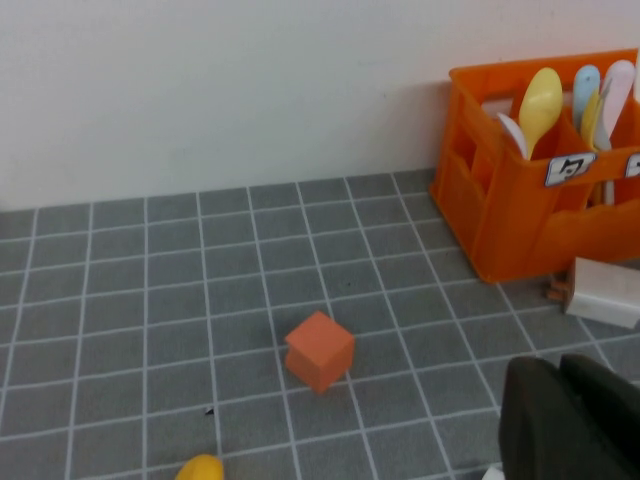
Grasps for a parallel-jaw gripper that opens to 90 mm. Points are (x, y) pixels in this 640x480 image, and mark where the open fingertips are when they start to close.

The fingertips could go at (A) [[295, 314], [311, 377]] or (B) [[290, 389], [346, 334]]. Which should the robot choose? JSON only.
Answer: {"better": "B", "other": "finger_hits_object"}

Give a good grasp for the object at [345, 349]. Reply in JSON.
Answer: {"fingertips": [[280, 351], [358, 368]]}

